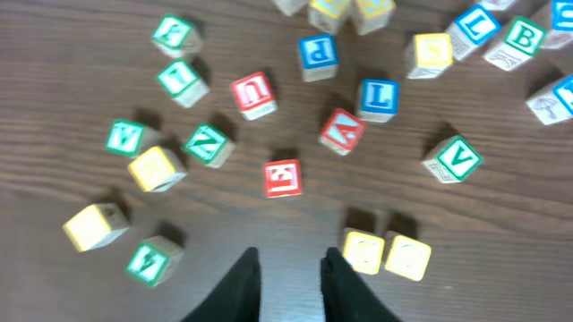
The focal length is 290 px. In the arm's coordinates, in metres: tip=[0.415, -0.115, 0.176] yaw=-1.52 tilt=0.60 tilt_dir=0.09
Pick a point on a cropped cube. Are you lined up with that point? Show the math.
Cropped cube: pixel (158, 170)
Where the gripper would land if lowered vertically: (291, 224)
Offset right in the picture ≈ -0.118 m
Offset up in the picture ≈ 0.047 m
Picture right, in the arm's axes = (cos(yaw), sin(yaw)) = (cos(-1.52), sin(-1.52)) = (0.051, -0.999)
Picture up, in the arm's axes = (-sin(yaw), cos(yaw)) = (0.999, 0.051)
Move = offset right × picture right + offset up × picture up = -0.118 × (0.051, -0.999) + 0.047 × (0.999, 0.051) = (0.041, 0.120) m
Goal = tip + move = (0.415, -0.115) + (0.041, 0.120) = (0.456, 0.005) m
Distance to move = √(0.041² + 0.120²) = 0.127 m
Lined up (within 0.02 m)? 0.127 ≥ 0.02, so no
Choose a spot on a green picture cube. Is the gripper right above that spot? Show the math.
Green picture cube: pixel (209, 146)
Where the gripper would land if lowered vertically: (291, 224)
Offset right in the picture ≈ -0.072 m
Offset up in the picture ≈ 0.069 m
Picture right, in the arm's axes = (cos(yaw), sin(yaw)) = (cos(-1.52), sin(-1.52)) = (0.051, -0.999)
Picture up, in the arm's axes = (-sin(yaw), cos(yaw)) = (0.999, 0.051)
Move = offset right × picture right + offset up × picture up = -0.072 × (0.051, -0.999) + 0.069 × (0.999, 0.051) = (0.065, 0.075) m
Goal = tip + move = (0.415, -0.115) + (0.065, 0.075) = (0.480, -0.040) m
Distance to move = √(0.065² + 0.075²) = 0.099 m
Lined up (within 0.02 m)? 0.099 ≥ 0.02, so no
